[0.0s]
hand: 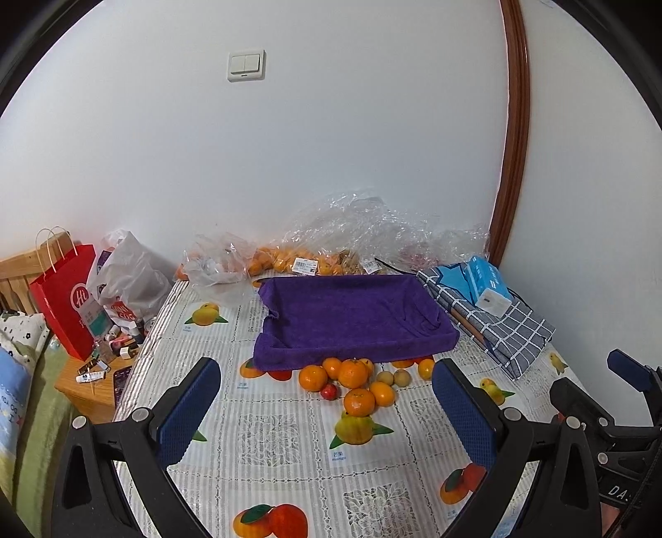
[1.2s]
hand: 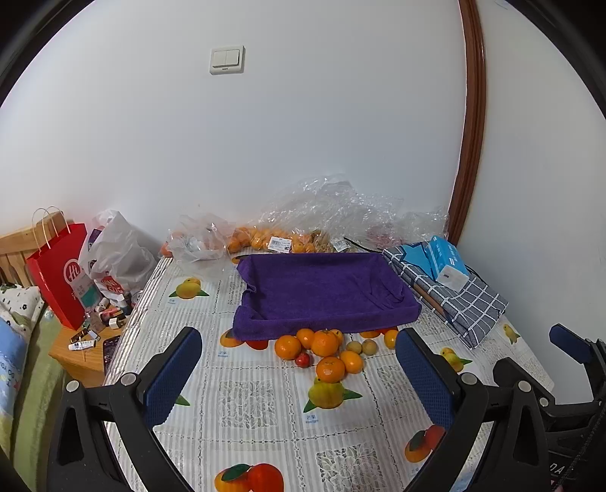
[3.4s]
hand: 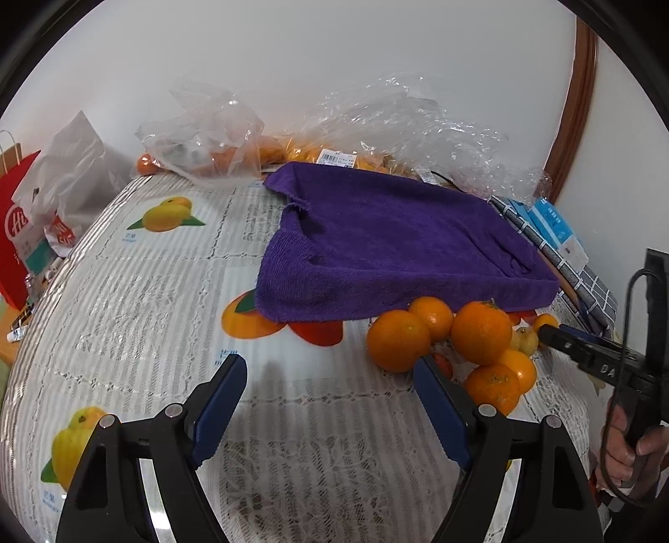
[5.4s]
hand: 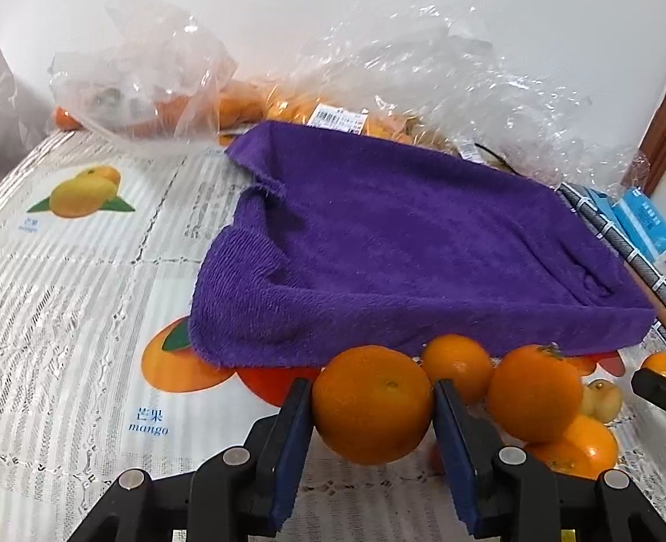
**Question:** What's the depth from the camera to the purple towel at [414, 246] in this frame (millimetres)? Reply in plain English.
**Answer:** Close to 247 mm.

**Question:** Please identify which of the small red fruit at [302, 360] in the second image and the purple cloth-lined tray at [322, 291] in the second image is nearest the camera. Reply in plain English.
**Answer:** The small red fruit is nearer the lens.

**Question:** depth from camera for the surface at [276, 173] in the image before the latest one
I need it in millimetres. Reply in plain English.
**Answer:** Estimated at 271 mm.

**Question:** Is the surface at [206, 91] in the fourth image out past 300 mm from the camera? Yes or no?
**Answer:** no

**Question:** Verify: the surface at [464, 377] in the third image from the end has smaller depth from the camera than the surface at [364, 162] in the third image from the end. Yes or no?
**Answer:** yes

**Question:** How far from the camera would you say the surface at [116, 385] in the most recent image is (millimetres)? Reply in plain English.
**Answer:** I'd say 127 mm.

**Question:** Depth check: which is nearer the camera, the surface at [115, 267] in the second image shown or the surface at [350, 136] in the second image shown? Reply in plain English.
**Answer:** Closer: the surface at [115, 267] in the second image shown

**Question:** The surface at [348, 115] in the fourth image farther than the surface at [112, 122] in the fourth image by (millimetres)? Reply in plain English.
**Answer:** The surface at [348, 115] in the fourth image sits 107 mm further back.

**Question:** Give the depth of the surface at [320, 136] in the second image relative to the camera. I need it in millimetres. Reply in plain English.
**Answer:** Roughly 568 mm from the viewpoint.

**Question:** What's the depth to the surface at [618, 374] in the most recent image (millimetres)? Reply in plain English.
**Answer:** 201 mm from the camera.

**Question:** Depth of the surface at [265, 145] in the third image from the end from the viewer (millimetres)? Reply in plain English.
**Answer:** Roughly 562 mm.

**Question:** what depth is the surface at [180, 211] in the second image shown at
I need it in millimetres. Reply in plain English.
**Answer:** I'd estimate 619 mm.

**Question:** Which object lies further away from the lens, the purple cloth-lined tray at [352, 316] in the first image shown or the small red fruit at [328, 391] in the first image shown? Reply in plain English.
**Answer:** The purple cloth-lined tray is further.

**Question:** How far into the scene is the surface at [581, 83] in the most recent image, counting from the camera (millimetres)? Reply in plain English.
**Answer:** 438 mm.

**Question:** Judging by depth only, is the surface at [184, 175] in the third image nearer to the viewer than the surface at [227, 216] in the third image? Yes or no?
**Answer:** no

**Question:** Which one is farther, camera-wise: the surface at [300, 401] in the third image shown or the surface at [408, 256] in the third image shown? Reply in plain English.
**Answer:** The surface at [408, 256] in the third image shown lies farther out.

